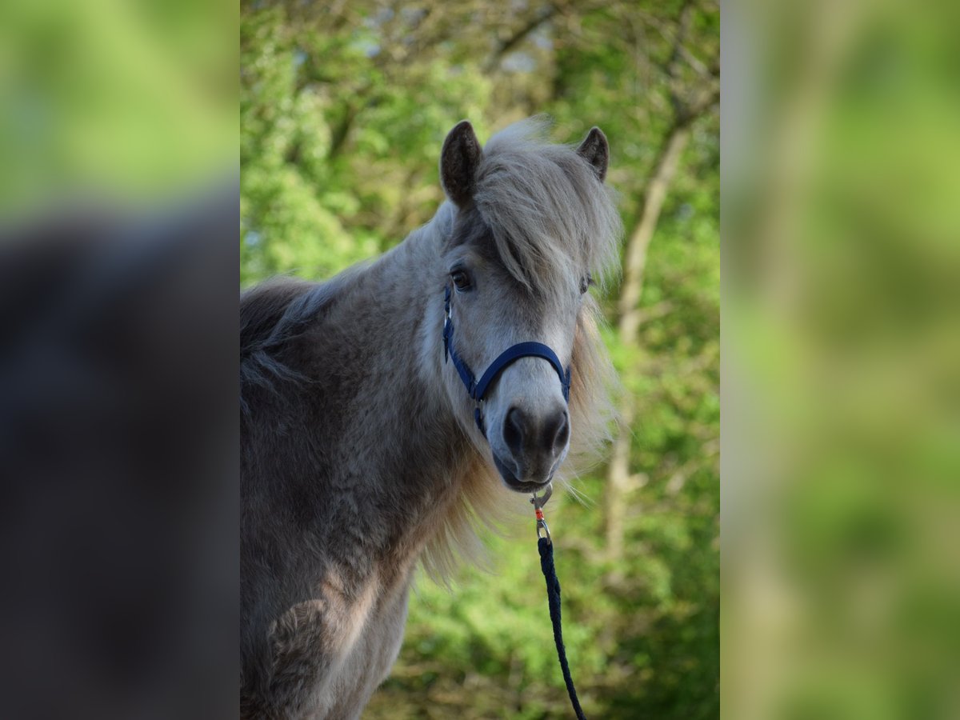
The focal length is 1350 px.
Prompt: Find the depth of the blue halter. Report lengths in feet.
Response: about 5.7 feet

